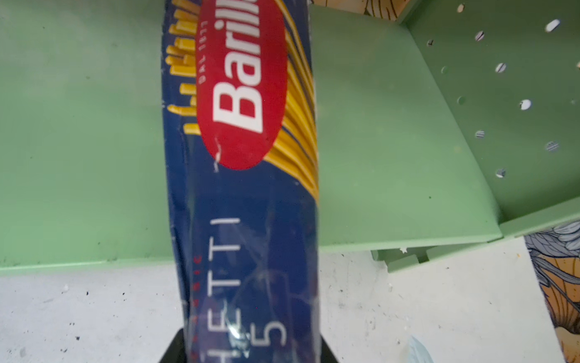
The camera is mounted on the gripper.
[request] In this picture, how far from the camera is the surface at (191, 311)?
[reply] about 6.3 cm
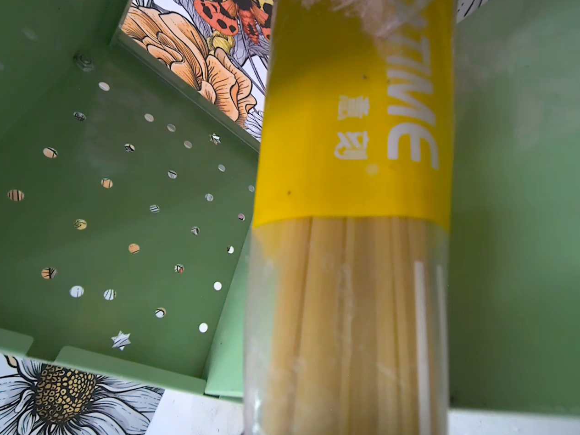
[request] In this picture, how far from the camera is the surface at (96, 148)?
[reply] about 22.7 cm
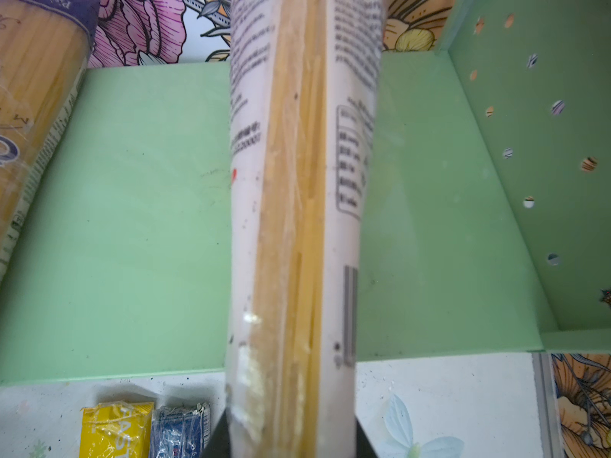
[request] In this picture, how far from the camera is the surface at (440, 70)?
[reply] about 19.9 cm
